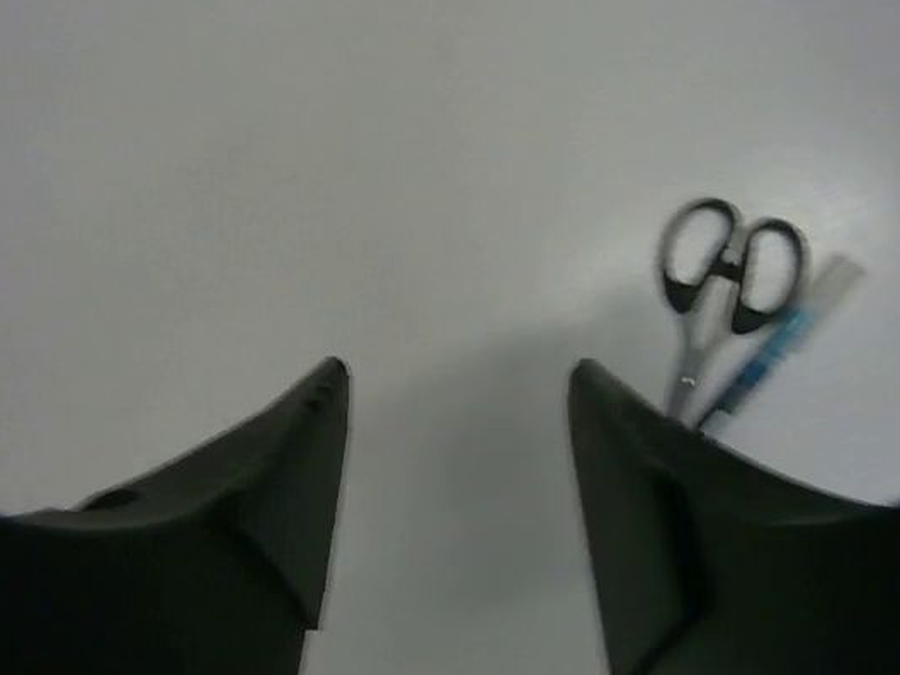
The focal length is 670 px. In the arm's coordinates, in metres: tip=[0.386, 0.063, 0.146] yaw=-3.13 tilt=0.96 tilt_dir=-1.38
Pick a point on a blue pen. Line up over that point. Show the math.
Blue pen: at (839, 276)
Where the gripper would land: (553, 356)
Gap right in the picture ≈ 0.121 m
Gap up in the picture ≈ 0.033 m
Picture right, in the arm's axes = (cos(yaw), sin(yaw)) = (cos(-3.13), sin(-3.13)) = (-1.000, -0.012)
Picture up, in the arm's axes = (-sin(yaw), cos(yaw)) = (0.012, -1.000)
Move = gap right × picture right + gap up × picture up = 0.121 × (-1.000, -0.012) + 0.033 × (0.012, -1.000) = (-0.121, -0.034) m
Goal = tip + move = (0.386, 0.063) + (-0.121, -0.034) = (0.265, 0.029) m
Distance to move = √((-0.121)² + (-0.034)²) = 0.126 m
Lined up before moving (within 0.02 m)? 0.126 ≥ 0.02, so no
